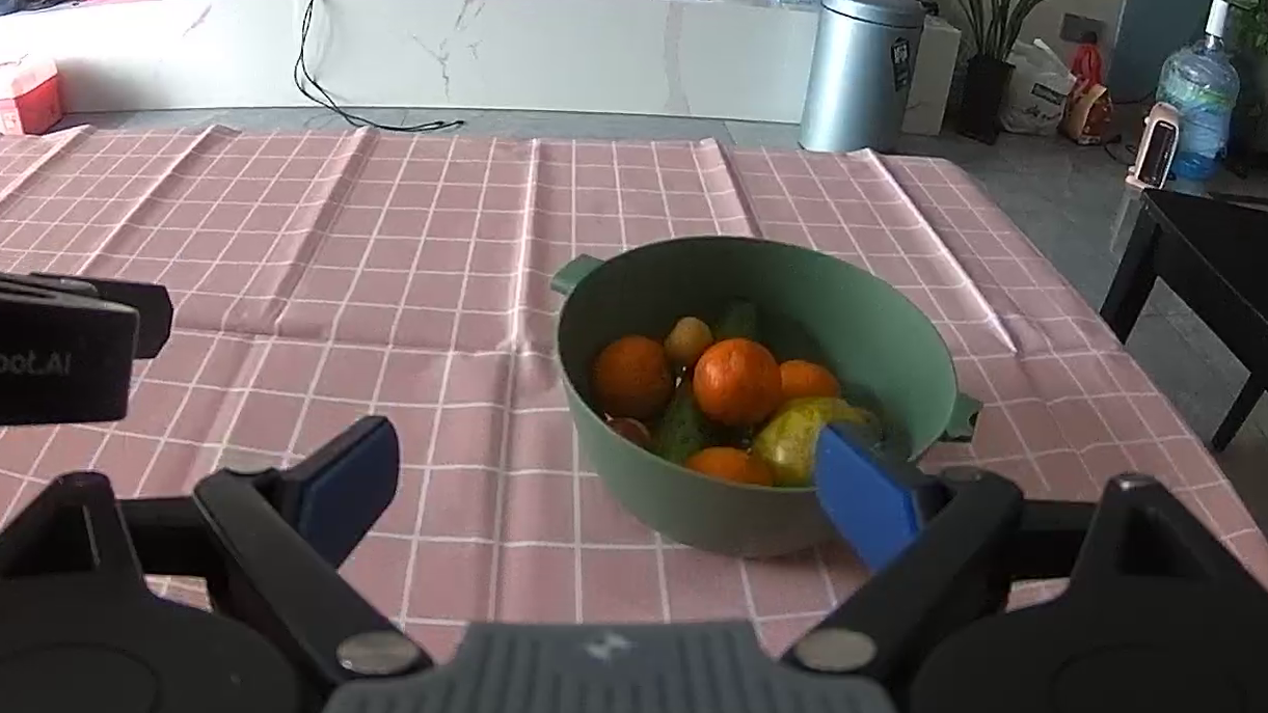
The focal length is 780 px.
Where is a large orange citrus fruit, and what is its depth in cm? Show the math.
Location: (738, 380)
Edge pixels: (737, 338), (737, 426)
Size in pixels = 426 − 338 = 88 px
Physical size ≈ 4.1 cm
Depth = focal length × physical size / size in pixels = 780 × 4.1 / 88 = 36.3 cm
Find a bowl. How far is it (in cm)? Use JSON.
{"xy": [826, 310], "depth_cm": 43.9}
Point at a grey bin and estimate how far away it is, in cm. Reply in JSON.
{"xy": [866, 52], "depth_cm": 162.0}
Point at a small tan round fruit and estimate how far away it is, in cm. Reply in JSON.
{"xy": [693, 333], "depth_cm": 39.6}
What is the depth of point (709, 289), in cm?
44.6
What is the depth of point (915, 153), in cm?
188.1
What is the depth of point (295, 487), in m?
0.099
